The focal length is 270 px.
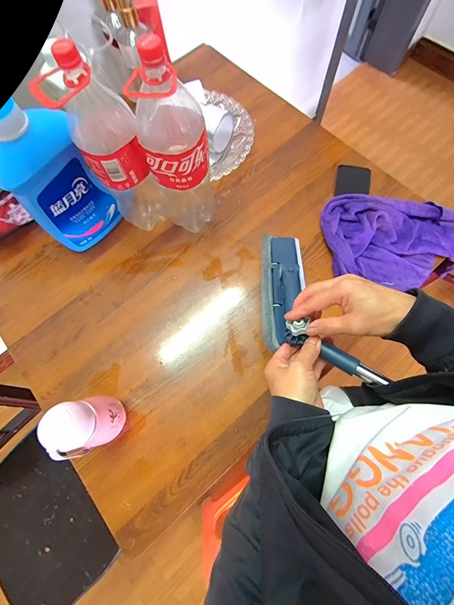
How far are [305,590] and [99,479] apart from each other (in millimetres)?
428

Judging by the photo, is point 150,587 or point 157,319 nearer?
point 157,319

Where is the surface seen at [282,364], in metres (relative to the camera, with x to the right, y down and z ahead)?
(0.071, 0.079, 0.340)

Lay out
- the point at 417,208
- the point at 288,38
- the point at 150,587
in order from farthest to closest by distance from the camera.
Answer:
the point at 288,38 > the point at 150,587 > the point at 417,208

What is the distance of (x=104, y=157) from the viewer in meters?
0.424

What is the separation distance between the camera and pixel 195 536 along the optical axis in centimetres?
110.0

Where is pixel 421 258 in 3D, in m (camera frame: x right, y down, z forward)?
(0.409, -0.091, 0.562)

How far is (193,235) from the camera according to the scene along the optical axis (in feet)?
2.003

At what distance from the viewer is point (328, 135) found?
679mm

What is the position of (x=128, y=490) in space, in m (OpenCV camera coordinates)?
(-0.169, 0.323, 0.460)

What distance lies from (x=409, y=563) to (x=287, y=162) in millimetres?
726

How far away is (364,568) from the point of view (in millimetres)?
123

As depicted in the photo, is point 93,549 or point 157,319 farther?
point 93,549

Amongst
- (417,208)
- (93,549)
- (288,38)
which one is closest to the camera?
(417,208)

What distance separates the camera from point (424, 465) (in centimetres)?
17.0

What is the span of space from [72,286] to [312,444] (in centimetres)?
56.4

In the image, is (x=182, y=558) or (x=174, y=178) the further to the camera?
(x=182, y=558)

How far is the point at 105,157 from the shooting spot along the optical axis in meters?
0.424

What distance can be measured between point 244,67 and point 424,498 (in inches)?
78.44

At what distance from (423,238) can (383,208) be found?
105 mm

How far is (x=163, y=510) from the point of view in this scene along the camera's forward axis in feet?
1.480

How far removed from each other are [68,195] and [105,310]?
229mm

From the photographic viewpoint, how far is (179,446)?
47.8 cm
